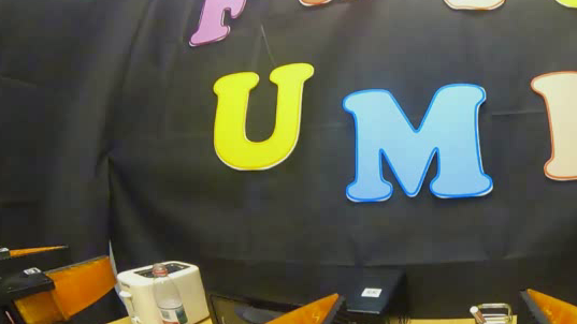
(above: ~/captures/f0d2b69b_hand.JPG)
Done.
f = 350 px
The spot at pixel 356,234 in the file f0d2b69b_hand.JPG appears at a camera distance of 77.5 cm.
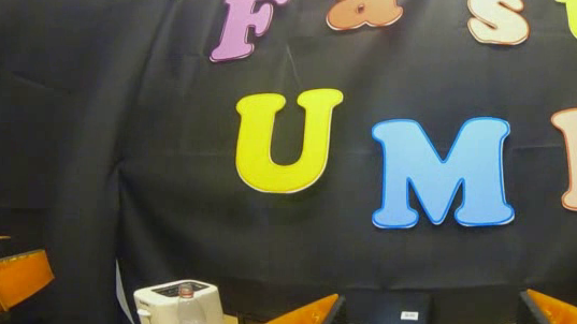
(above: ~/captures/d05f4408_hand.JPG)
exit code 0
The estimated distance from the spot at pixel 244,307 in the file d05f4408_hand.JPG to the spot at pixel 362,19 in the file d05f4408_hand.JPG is 99.9 cm.
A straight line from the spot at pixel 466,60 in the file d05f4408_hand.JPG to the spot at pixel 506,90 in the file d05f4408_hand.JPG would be 14.1 cm long.
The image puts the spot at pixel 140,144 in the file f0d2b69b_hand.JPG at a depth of 114.4 cm.
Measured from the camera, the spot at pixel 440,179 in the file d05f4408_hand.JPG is 73.0 cm away.
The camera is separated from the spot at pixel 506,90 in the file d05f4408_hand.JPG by 70.4 cm.
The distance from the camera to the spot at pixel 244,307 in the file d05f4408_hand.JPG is 91.7 cm.
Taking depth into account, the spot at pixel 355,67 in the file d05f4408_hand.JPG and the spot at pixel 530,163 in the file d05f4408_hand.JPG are 54.2 cm apart.
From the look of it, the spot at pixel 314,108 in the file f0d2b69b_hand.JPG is 85.7 cm from the camera.
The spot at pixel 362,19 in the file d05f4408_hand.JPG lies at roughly 92.3 cm from the camera.
